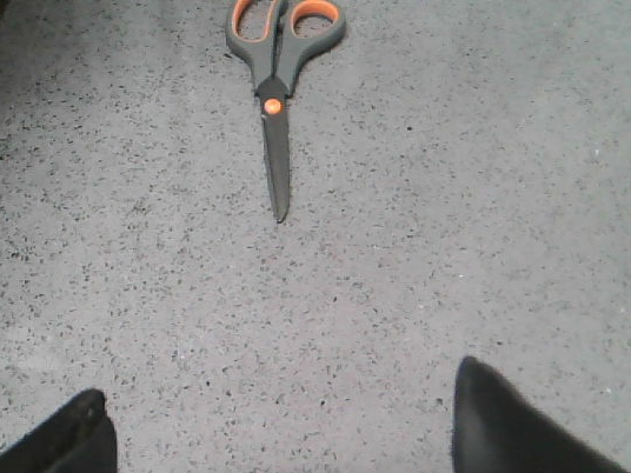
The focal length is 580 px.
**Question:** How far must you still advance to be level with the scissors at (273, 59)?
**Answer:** about 29.1 centimetres

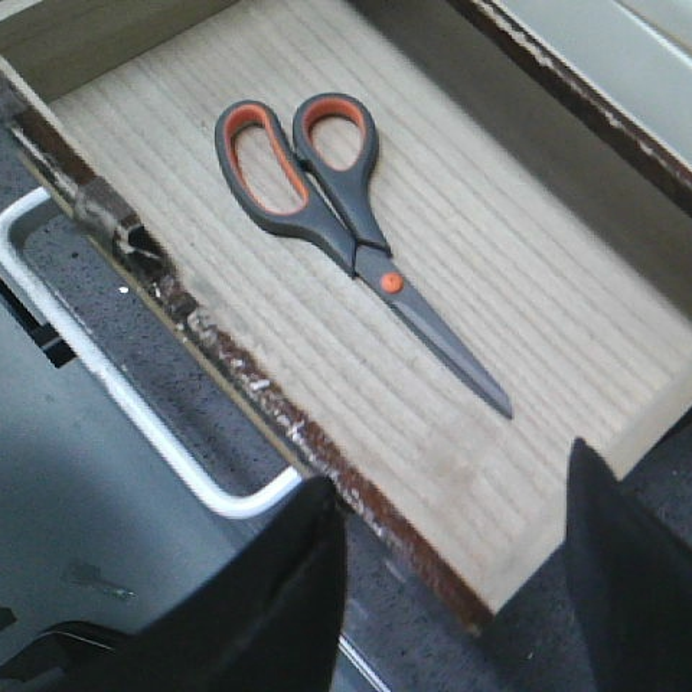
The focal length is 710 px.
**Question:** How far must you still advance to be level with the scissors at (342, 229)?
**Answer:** about 22.5 centimetres

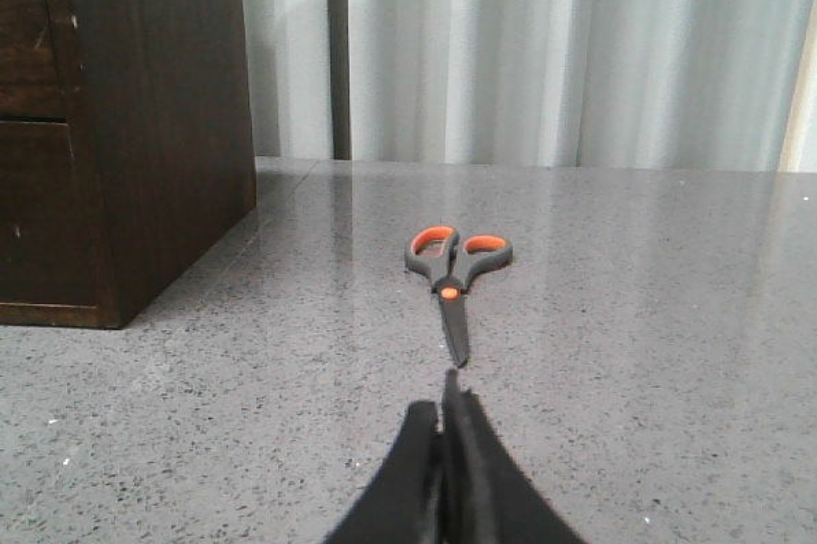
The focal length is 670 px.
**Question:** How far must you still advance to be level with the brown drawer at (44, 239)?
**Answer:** about 23.5 centimetres

